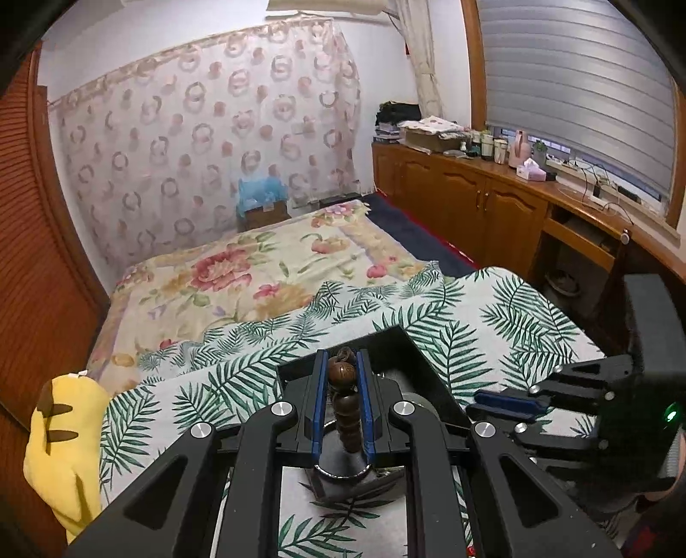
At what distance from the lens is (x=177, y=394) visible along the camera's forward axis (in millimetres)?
263

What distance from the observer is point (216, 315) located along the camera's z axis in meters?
0.798

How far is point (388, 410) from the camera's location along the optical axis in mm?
76

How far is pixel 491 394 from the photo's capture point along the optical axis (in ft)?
0.530

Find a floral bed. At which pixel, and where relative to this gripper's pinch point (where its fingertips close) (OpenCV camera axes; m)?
[240, 275], offset (-0.396, -0.100, 0.842)

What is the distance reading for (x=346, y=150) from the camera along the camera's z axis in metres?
1.886

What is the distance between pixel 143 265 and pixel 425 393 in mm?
1357

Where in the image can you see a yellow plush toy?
[60, 429]

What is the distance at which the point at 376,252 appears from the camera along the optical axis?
1.010 metres

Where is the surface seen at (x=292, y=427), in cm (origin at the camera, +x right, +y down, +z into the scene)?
(-1.5, 4.1, 7.1)

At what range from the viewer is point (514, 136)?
4.098 ft

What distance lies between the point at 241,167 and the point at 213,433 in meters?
2.005

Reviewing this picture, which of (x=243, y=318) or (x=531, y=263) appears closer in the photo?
(x=243, y=318)

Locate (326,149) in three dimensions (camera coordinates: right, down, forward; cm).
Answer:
(-12.5, -110.2, 182.2)

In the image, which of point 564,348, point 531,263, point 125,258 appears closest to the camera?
point 564,348

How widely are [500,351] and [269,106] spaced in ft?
6.514

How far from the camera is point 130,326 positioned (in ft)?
2.355

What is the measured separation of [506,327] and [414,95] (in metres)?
2.283

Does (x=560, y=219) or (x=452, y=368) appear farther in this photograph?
(x=560, y=219)
